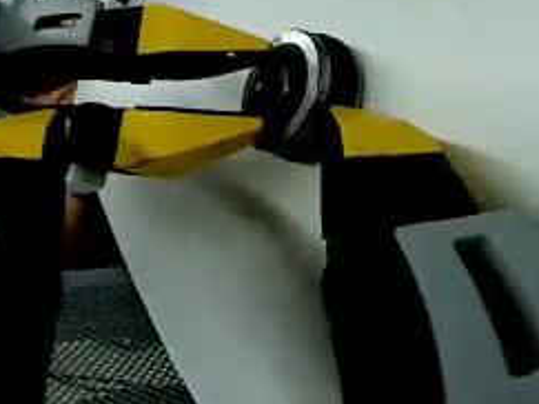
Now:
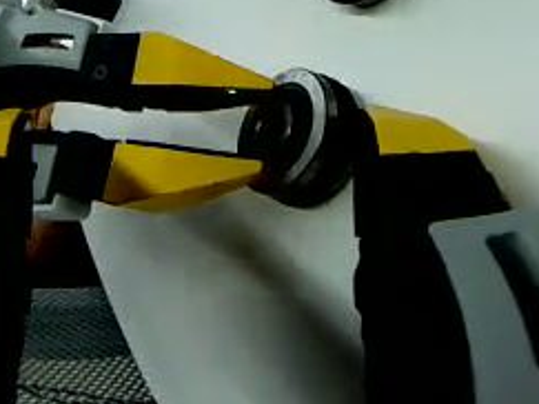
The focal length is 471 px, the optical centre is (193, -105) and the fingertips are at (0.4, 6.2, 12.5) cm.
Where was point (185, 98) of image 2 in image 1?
[189, 66]
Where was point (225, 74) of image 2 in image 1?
[224, 38]
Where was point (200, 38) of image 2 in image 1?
[200, 7]
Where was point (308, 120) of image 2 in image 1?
[303, 77]
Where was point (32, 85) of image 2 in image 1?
[45, 64]
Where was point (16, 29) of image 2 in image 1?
[28, 14]
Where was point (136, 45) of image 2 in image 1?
[139, 17]
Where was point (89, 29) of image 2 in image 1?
[96, 7]
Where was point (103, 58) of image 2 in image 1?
[109, 32]
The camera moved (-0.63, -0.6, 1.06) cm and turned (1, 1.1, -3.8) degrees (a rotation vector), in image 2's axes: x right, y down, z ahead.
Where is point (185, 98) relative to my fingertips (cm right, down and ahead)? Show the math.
Match in image 1: (189, 66)
Lens distortion: too large to triangulate
Depth by eye: about 14.5 cm
Right of the camera: about -0.3 cm
Down from the camera: about 6.7 cm
From the fingertips = (right, down, depth) - fingertips = (-0.3, 6.7, 14.5) - (0.4, 6.2, 12.5) = (-0.7, 0.5, 2.0) cm
Between the fingers? no
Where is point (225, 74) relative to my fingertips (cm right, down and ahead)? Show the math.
Match in image 1: (224, 38)
Lens distortion: too large to triangulate
Depth by eye: about 14.0 cm
Right of the camera: about 1.0 cm
Down from the camera: about 5.6 cm
From the fingertips = (right, down, depth) - fingertips = (1.0, 5.6, 14.0) - (0.4, 6.2, 12.5) = (0.6, -0.6, 1.5) cm
Between the fingers? maybe
